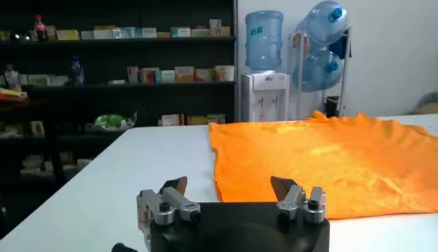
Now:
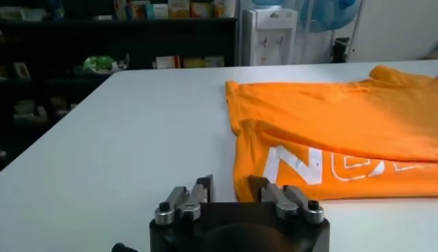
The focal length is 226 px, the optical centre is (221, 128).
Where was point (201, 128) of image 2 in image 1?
[203, 176]
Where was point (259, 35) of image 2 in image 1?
[256, 96]
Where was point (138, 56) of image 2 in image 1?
[145, 114]
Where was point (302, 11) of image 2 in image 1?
[294, 74]
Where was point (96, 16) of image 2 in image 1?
[111, 81]
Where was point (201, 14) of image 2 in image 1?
[204, 78]
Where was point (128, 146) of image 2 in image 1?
hidden
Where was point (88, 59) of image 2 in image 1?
[99, 118]
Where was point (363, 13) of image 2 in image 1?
[349, 75]
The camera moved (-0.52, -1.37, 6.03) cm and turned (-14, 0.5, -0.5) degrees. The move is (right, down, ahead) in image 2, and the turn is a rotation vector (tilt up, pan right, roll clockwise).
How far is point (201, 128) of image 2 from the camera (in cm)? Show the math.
In image 1: (203, 176)
Lens distortion: small
With the camera's turn undone = (203, 176) rotated by (14, -0.5, 0.5) degrees = (201, 120)
Disparity in y = 120 - 128 = -8 px, too small to triangulate
Depth ~ 33.9 cm
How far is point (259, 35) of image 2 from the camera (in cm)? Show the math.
In image 1: (256, 96)
Lens distortion: small
With the camera's turn undone = (256, 96) rotated by (14, -0.5, 0.5) degrees = (257, 37)
Disparity in x = 257 - 259 = -2 px, too small to triangulate
Depth ~ 144.0 cm
